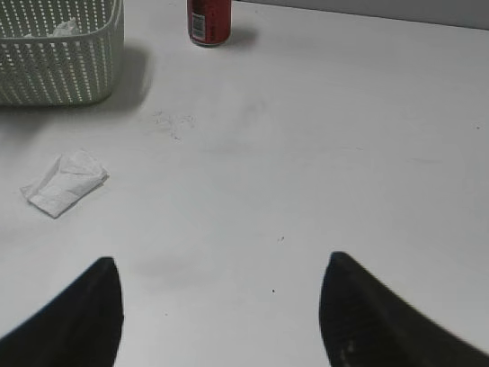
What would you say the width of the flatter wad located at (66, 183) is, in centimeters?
4.0cm
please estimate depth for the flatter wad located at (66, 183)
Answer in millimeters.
404mm
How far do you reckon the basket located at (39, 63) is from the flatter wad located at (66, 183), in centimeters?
12.3cm
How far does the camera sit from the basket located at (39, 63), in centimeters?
42.7cm
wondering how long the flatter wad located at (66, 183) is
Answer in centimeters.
6.8cm
